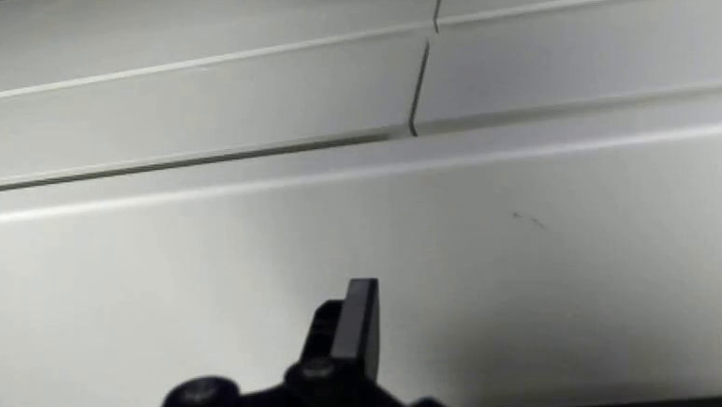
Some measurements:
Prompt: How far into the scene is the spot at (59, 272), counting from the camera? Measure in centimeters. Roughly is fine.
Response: 44 centimetres or so.

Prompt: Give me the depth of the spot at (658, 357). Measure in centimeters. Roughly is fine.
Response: It's about 40 centimetres away.

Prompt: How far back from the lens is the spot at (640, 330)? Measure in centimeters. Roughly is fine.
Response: Maybe 39 centimetres.

